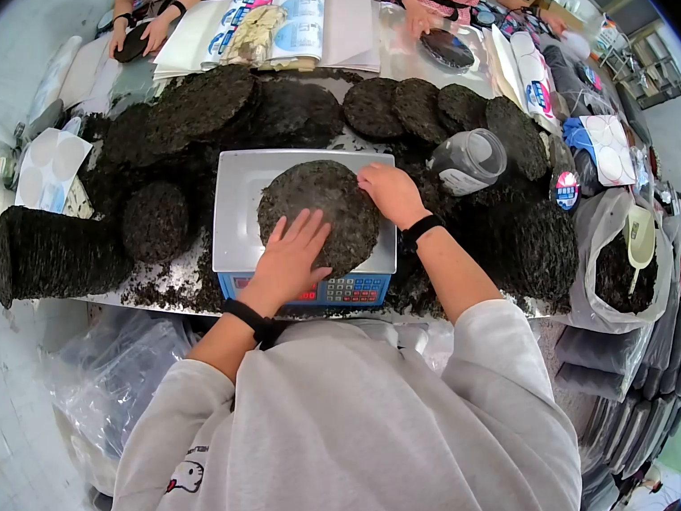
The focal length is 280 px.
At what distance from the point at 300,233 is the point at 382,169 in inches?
6.56

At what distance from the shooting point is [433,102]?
650 millimetres

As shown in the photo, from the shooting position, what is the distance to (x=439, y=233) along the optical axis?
0.376 meters

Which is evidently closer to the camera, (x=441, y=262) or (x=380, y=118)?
(x=441, y=262)

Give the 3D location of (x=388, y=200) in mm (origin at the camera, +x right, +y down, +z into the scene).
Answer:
(72, -84, 408)

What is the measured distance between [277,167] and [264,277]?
21.2 cm

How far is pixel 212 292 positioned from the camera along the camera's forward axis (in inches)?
24.33

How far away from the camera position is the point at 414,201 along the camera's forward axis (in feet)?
1.322

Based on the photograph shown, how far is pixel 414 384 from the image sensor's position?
26.6 centimetres

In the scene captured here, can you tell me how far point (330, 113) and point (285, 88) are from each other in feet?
0.452

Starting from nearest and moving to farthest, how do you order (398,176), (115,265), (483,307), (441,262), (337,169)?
(483,307) → (441,262) → (398,176) → (337,169) → (115,265)

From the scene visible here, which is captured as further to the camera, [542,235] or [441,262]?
[542,235]

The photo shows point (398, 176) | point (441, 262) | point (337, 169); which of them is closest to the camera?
point (441, 262)

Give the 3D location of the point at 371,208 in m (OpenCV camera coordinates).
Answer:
(0.053, -0.081, 0.470)

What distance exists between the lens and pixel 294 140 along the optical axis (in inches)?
25.15

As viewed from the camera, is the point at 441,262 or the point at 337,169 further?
the point at 337,169

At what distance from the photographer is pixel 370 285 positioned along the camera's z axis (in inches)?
21.29

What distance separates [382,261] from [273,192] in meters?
0.233

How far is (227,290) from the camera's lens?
50.6 centimetres

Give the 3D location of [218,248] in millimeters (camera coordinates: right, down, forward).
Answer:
(-216, -15, 455)

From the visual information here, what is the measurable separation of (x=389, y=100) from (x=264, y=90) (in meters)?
0.329

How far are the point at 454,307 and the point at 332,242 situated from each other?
0.739 ft

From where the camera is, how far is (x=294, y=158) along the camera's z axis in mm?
483
